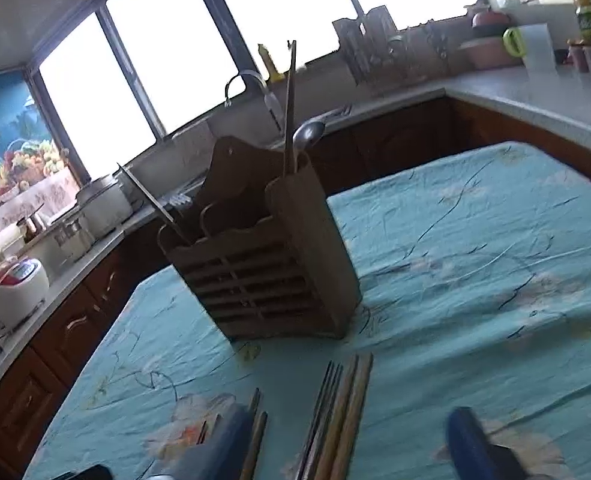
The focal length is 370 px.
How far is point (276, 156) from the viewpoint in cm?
31.0

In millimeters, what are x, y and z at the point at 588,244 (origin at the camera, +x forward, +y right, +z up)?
(245, 247, 9)

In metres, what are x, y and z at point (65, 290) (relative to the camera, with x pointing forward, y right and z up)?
(1.163, -0.850, -0.137)

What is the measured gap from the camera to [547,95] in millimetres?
564

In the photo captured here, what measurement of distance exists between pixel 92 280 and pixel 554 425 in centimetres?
149.9

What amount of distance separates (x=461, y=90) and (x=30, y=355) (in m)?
1.522

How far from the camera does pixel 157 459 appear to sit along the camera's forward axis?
0.262 meters

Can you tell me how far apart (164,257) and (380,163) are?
98.6 cm

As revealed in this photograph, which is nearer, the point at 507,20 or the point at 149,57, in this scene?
the point at 507,20

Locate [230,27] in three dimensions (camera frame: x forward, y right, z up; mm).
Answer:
(1790, -389, 1187)

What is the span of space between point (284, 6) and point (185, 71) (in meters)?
0.658

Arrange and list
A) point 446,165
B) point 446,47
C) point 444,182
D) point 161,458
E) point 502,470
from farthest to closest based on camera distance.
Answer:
point 446,47, point 446,165, point 444,182, point 161,458, point 502,470

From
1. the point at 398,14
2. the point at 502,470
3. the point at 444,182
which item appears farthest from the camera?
the point at 398,14

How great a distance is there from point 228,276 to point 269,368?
0.087m

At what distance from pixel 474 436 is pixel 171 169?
2.099 meters

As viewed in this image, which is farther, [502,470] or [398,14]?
[398,14]

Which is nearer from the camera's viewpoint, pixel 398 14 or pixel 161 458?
pixel 161 458

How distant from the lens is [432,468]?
15.8 centimetres

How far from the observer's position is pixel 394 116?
1.203 metres

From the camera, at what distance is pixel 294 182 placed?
0.278m

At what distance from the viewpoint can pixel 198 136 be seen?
6.159 ft

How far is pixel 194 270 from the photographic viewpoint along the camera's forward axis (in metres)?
0.339

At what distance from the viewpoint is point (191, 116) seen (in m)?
2.049
